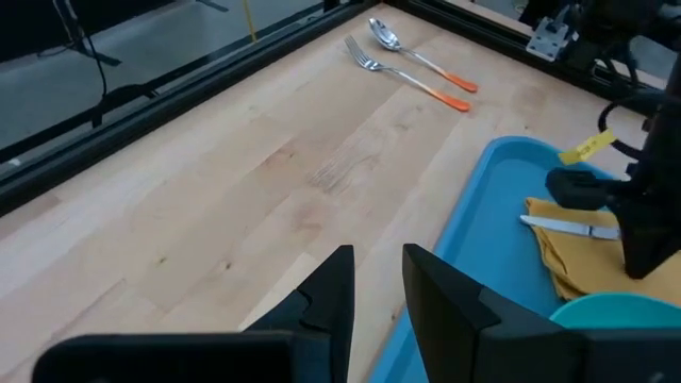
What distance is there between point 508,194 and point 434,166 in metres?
0.086

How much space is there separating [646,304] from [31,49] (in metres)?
2.481

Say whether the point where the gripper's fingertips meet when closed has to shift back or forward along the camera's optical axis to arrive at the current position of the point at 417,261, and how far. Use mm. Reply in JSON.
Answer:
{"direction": "back", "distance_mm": 18}

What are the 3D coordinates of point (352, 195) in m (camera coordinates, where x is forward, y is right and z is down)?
(0.351, 0.009, 0.000)

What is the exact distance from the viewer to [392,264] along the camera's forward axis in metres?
0.309

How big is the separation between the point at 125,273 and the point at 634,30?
0.723 m

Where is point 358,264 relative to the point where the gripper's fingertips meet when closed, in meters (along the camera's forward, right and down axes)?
(0.194, 0.003, 0.042)

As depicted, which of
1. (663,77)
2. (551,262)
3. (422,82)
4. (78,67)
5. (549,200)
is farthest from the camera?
(78,67)

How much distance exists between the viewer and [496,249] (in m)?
0.335

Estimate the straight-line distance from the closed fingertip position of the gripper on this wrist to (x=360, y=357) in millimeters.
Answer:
176

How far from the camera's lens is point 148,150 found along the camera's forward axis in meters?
0.344

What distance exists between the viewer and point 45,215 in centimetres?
28.4

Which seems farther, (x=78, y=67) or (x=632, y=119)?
(x=78, y=67)

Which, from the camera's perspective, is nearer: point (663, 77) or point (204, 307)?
point (204, 307)

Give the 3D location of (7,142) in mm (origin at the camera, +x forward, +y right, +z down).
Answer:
(1398, -1374, -218)

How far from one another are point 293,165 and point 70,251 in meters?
0.203

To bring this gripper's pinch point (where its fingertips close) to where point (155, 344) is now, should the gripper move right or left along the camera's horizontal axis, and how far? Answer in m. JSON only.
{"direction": "left", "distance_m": 0.030}

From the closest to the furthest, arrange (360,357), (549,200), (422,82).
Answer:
1. (360,357)
2. (549,200)
3. (422,82)

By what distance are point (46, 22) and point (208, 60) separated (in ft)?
2.535

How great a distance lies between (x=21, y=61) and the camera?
5.653 feet

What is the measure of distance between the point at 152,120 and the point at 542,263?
1.376 ft

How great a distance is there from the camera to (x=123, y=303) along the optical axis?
251 mm

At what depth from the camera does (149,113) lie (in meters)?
0.356

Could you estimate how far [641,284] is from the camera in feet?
1.073

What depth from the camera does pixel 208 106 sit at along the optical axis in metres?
0.398

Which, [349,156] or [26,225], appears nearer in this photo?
[26,225]

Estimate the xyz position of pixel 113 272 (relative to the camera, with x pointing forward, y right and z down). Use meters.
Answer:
(0.264, -0.178, 0.060)
